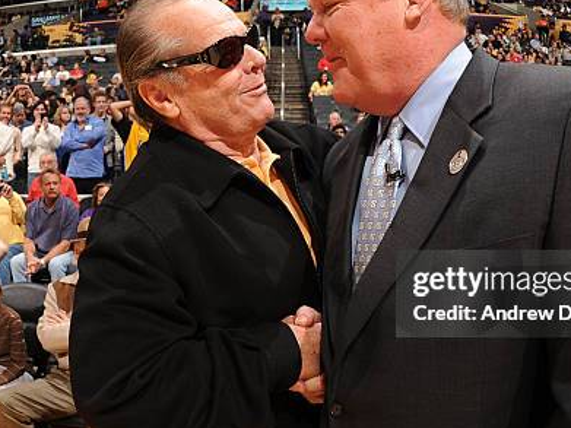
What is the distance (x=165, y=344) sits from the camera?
125cm

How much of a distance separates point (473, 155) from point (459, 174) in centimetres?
4

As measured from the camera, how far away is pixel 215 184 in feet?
4.52

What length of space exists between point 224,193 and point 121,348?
0.37 metres

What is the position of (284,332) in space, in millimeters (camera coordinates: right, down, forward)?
(-2, 234, 1344)

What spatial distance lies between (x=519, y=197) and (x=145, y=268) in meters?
0.67

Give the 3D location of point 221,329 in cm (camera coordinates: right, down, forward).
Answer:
(-13, 23, 134)

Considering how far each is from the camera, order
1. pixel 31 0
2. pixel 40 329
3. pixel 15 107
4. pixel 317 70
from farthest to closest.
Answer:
pixel 31 0 → pixel 317 70 → pixel 15 107 → pixel 40 329

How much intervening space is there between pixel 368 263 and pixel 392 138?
0.25m

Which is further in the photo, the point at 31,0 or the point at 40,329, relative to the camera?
the point at 31,0

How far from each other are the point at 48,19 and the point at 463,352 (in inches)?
1093

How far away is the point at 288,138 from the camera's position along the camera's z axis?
1.70 meters

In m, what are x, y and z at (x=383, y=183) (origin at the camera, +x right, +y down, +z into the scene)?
(0.18, -0.06, 1.22)

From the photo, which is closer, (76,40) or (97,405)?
(97,405)

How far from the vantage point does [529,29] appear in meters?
21.8

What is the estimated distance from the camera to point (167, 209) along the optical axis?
132cm

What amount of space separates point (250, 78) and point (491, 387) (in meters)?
0.84

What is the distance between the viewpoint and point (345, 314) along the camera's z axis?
1180 mm

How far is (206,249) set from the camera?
4.39 feet

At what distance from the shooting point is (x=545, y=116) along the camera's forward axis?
1.05 meters

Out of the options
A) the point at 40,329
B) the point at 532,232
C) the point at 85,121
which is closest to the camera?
the point at 532,232

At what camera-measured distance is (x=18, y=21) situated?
1078 inches

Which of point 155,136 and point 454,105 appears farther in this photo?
point 155,136
